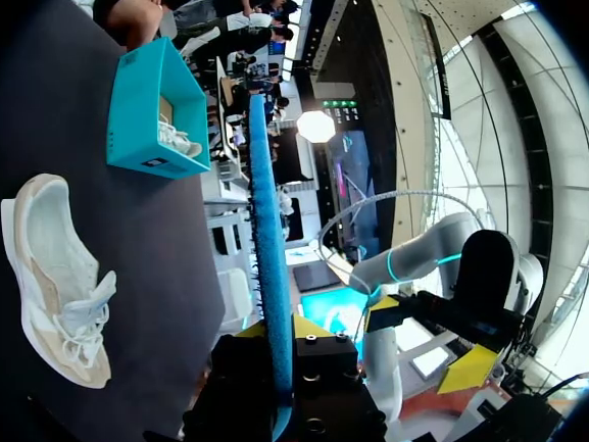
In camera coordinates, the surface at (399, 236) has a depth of 561 cm.
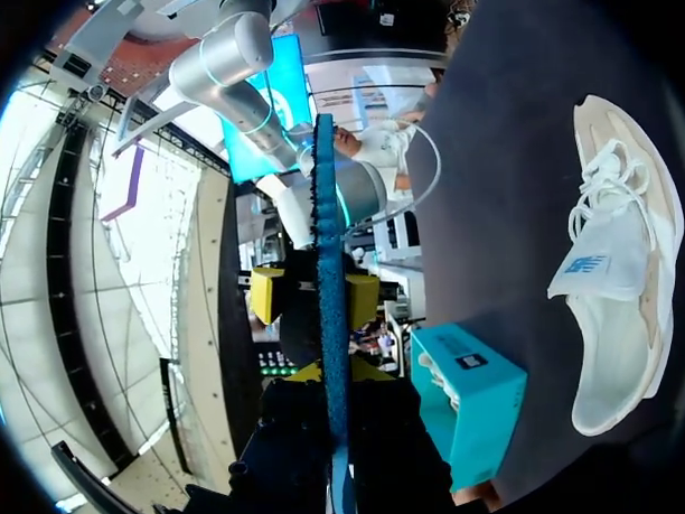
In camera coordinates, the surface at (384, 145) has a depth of 128 cm.
